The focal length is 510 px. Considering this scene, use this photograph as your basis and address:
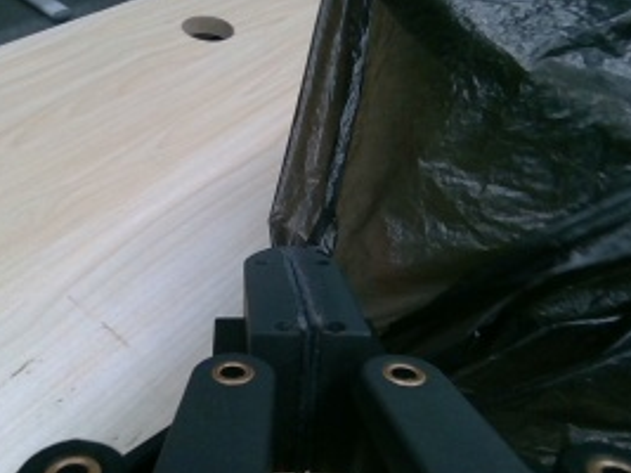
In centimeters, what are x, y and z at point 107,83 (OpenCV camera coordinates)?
(-16.5, -12.2, 39.0)

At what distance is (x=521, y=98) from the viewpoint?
0.143 metres

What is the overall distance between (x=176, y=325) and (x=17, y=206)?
0.128 meters

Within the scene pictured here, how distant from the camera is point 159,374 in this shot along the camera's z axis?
24.2 centimetres

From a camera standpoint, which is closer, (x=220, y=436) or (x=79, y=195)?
(x=220, y=436)

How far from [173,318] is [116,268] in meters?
0.046

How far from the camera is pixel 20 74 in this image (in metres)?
0.375

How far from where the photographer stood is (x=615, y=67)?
141 mm

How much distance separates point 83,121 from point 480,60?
29.5cm

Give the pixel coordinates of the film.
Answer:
[499,150]

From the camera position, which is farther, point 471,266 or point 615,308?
point 471,266

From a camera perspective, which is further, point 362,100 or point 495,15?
point 362,100

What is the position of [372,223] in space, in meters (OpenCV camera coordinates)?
(0.018, -0.004, 0.177)

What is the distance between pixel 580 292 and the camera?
130 millimetres

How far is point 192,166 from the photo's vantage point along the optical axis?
1.142ft

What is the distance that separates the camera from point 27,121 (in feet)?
1.117

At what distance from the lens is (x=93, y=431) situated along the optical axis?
21.6cm

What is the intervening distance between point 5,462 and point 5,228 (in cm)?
13.8
